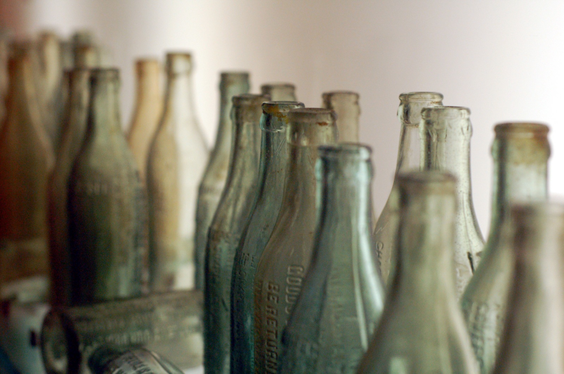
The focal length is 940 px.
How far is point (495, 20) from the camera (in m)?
0.584
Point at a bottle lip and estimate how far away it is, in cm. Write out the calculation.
Pixel: (428, 181)
Endpoints: (397, 179), (455, 183)
Size in the image = √((455 − 397)² + (183 − 179)²) = 58 px
True size ≈ 2.5 cm
Depth = focal length × true size ÷ size in the image = 940 × 2.5 ÷ 58 = 40.5 cm
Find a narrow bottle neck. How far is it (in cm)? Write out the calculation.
Pixel: (179, 100)
Endpoints: (178, 73), (180, 125)
Size in the image = √((180 − 178)² + (125 − 73)²) = 52 px
True size ≈ 4.6 cm
Depth = focal length × true size ÷ size in the image = 940 × 4.6 ÷ 52 = 83.2 cm
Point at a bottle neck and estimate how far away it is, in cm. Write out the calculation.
Pixel: (425, 246)
Endpoints: (424, 298), (427, 193)
Size in the image = √((427 − 424)² + (298 − 193)²) = 105 px
True size ≈ 4.6 cm
Depth = focal length × true size ÷ size in the image = 940 × 4.6 ÷ 105 = 41.2 cm
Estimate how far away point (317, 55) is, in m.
0.750
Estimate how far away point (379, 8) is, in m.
0.680
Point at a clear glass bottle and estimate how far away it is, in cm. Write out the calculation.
Pixel: (175, 180)
Endpoints: (169, 290), (180, 53)
Size in the image = √((180 − 169)² + (290 − 53)²) = 237 px
True size ≈ 21.2 cm
Depth = focal length × true size ÷ size in the image = 940 × 21.2 ÷ 237 = 84.1 cm
